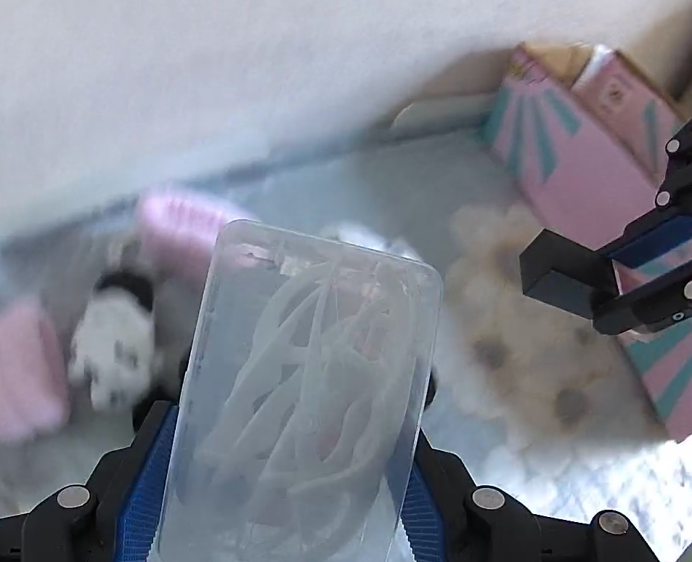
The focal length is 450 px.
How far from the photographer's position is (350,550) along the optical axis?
0.099 metres

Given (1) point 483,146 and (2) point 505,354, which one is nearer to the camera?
(2) point 505,354

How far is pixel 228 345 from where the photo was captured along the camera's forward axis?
0.325 ft

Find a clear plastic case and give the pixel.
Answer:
(307, 406)

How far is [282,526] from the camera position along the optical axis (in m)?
0.096

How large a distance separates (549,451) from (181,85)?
320 mm

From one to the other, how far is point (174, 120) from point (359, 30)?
133 millimetres

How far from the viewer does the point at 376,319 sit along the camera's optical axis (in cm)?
10.5

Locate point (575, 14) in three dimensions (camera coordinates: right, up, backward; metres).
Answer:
(0.214, 0.238, -0.310)

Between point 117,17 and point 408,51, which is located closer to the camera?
point 117,17

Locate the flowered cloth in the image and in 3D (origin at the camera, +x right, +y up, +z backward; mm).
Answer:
(608, 478), at (184, -128, -245)

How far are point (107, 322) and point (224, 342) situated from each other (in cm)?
14.3

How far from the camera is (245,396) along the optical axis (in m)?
0.097

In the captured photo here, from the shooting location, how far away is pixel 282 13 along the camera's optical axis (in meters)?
0.226

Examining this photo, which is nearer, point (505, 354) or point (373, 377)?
point (373, 377)

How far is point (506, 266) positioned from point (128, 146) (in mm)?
275

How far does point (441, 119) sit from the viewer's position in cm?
36.1

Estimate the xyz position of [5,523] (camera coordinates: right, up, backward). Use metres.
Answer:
(-0.064, -0.047, -0.058)

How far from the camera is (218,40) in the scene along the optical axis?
0.729 feet
